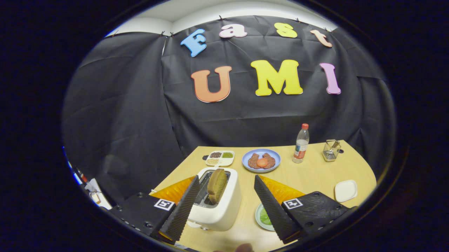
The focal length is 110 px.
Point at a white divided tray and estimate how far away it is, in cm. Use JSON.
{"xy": [220, 158], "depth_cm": 64.6}
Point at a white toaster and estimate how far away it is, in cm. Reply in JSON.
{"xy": [219, 210], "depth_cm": 17.6}
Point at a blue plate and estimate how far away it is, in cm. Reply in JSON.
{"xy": [261, 160], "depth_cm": 55.8}
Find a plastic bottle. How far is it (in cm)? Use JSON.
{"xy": [301, 143], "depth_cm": 45.9}
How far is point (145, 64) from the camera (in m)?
0.568
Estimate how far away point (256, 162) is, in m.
0.556
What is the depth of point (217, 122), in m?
0.887
